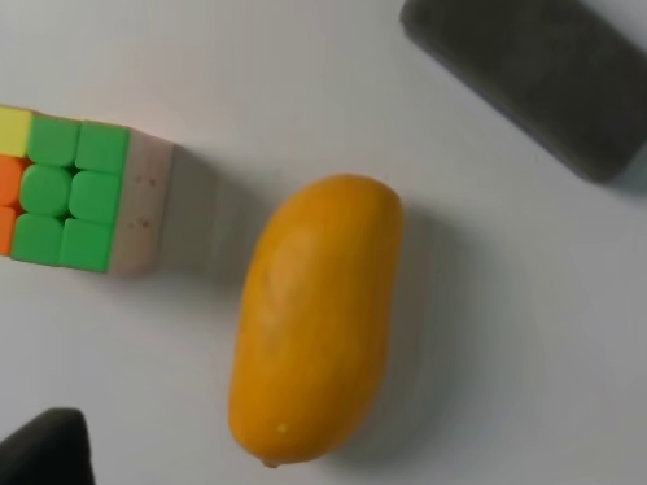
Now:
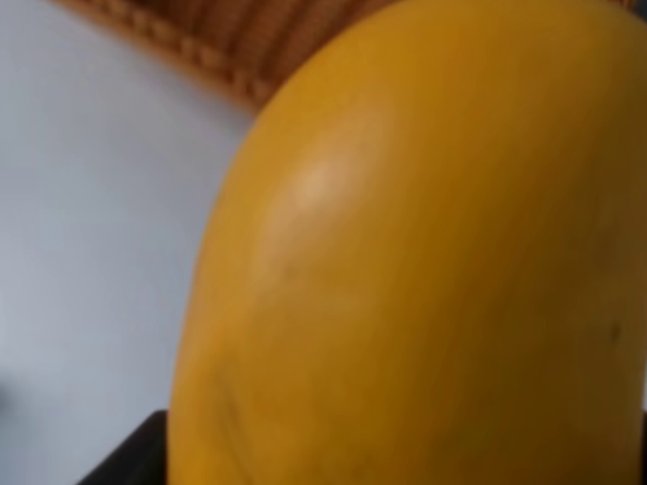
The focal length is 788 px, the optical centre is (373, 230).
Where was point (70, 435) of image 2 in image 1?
[3, 40]
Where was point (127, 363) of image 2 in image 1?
out of view
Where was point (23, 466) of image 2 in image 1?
out of view
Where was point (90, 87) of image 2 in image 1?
out of view
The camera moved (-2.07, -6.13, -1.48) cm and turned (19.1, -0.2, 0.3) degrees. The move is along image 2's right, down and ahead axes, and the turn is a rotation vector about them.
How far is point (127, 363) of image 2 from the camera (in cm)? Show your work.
Same point in image 1: out of view, so can't triangulate
Depth ≈ 39.6 cm
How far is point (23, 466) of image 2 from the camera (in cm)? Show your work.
Same point in image 1: out of view, so can't triangulate
Depth ≈ 38.5 cm
